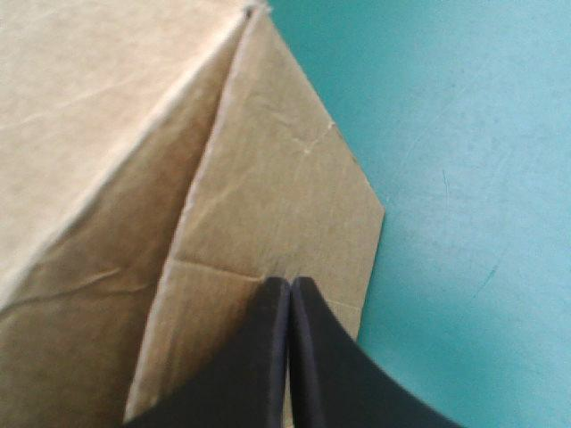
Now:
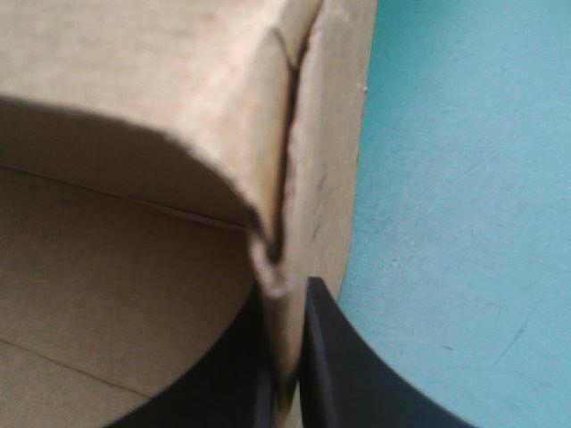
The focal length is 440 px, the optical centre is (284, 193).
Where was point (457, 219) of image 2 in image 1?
[429, 168]
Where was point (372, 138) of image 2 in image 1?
[341, 94]
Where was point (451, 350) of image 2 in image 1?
[427, 297]
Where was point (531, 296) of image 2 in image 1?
[503, 236]
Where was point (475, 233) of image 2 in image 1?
[448, 179]
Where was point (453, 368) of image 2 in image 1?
[429, 313]
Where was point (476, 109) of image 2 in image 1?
[448, 34]
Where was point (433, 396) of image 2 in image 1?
[411, 338]
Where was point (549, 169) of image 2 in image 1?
[527, 92]
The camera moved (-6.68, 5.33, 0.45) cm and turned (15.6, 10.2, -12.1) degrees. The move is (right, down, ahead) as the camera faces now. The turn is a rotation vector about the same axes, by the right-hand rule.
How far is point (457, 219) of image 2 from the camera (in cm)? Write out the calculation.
Match in image 1: (429, 168)
Lens distortion: small
Corrected for the turn = (429, 168) rotated by (-15.6, -10.2, 12.1) degrees = (339, 310)
Parallax in x = 339 - 457 = -118 px
Pixels from centre = 339 - 284 = 55 px
Depth = (focal length * move right - pixels from centre * move ahead) / parallax = (440 * (-6.68) - 55 * 0.45) / (-118) = (-2939.2 - 24.75) / (-118) = -2963.95 / (-118) = 25.1 cm
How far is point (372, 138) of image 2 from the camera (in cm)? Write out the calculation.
Match in image 1: (341, 94)
Lens distortion: small
Corrected for the turn = (341, 94) rotated by (-15.6, -10.2, 12.1) degrees = (268, 221)
Parallax in x = 268 - 372 = -104 px
Pixels from centre = 268 - 284 = -16 px
Depth = (focal length * move right - pixels from centre * move ahead) / parallax = (440 * (-6.68) - (-16) * 0.45) / (-104) = (-2939.2 - (-7.2)) / (-104) = -2932 / (-104) = 28.2 cm
